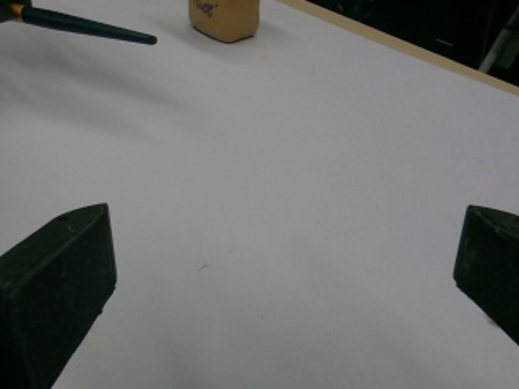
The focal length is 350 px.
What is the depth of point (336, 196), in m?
0.24
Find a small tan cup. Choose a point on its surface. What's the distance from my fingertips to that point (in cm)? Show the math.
Where the fingertips would meet: pixel (281, 214), depth ≈ 11.2 cm
Small tan cup: pixel (224, 20), depth ≈ 38.1 cm
Forward = object depth - fingertip depth = 38.1 - 11.2 = 26.9 cm
Right of the fingertips ≈ -4.1 cm
Down from the fingertips ≈ -19.5 cm
Total distance = √(forward² + right² + down²) = √(26.9² + (-4.1)² + (-19.5)²) = 33.5 cm
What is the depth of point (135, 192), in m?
0.23
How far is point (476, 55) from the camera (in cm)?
161.8
